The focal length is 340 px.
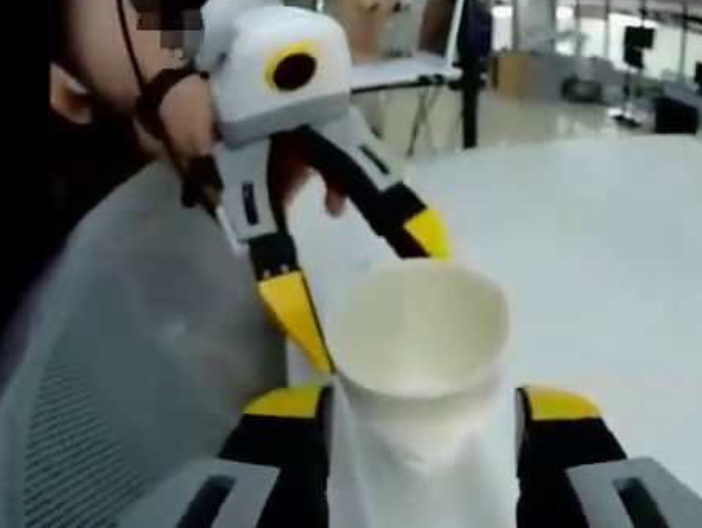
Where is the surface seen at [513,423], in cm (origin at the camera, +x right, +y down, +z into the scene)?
(9.7, 10.4, 17.9)

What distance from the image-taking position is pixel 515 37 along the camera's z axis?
13.478ft

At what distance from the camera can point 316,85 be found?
0.154 m

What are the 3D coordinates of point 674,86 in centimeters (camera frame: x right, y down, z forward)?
(415.4, -236.5, 241.7)

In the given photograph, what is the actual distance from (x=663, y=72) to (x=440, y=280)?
5.848 meters

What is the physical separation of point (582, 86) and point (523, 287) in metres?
5.450

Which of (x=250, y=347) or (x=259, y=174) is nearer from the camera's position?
(x=259, y=174)

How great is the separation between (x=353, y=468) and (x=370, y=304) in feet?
0.383

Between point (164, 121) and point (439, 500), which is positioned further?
point (164, 121)

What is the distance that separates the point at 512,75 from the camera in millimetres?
4042

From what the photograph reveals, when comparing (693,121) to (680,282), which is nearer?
(680,282)

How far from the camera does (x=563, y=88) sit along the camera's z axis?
3.883 m

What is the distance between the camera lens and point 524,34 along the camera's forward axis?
4022 millimetres

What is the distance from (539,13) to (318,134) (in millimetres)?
6008

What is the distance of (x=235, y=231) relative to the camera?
16.1cm

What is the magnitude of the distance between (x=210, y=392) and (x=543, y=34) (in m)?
6.015

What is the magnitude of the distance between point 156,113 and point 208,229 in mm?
118

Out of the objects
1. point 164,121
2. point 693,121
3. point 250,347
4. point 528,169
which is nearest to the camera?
point 164,121

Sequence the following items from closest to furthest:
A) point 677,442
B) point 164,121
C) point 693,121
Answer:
point 677,442
point 164,121
point 693,121

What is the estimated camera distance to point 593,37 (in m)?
3.290

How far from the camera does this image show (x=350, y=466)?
0.593 ft

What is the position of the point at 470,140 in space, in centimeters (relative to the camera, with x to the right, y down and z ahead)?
(26.0, -27.5, 67.9)

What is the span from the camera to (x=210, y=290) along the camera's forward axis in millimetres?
269
